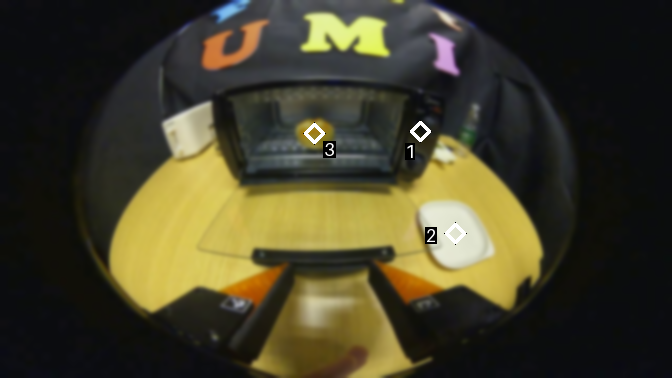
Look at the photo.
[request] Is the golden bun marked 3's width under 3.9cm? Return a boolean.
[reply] false
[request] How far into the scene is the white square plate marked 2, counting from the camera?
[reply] around 20.6cm
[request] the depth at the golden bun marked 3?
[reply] around 26.5cm
